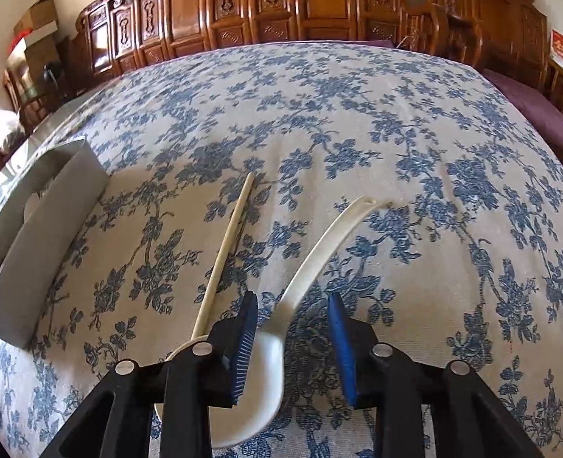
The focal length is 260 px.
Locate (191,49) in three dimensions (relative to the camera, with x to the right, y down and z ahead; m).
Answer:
(-0.472, -0.928, 1.065)

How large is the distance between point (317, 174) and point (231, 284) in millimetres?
103

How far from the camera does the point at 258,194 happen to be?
187mm

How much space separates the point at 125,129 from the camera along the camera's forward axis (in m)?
0.31

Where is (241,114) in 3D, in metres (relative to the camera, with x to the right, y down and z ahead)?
(-0.045, -0.126, 0.268)

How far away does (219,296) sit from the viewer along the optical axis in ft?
0.46

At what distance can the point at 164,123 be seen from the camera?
0.29m

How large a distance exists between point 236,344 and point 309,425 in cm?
6.0

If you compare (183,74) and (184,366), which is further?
(183,74)

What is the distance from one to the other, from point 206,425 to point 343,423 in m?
0.07

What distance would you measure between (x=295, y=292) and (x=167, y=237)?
0.341 ft

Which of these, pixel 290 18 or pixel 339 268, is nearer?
pixel 339 268

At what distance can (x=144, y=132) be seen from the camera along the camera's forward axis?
287 mm

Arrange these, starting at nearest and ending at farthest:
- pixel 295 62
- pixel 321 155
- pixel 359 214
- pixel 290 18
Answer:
pixel 359 214
pixel 321 155
pixel 295 62
pixel 290 18

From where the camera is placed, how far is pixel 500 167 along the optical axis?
18.2cm

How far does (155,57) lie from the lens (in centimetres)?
111.1

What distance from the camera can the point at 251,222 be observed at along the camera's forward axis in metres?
0.17

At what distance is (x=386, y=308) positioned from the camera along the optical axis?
12.4cm

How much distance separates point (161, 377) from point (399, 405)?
0.07 metres

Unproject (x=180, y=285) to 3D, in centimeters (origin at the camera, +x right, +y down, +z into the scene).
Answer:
(-6.1, 3.3, 14.7)

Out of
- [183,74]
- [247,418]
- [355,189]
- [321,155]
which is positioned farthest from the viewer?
[183,74]

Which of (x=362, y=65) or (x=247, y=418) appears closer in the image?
(x=247, y=418)

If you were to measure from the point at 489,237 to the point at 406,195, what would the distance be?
0.07m
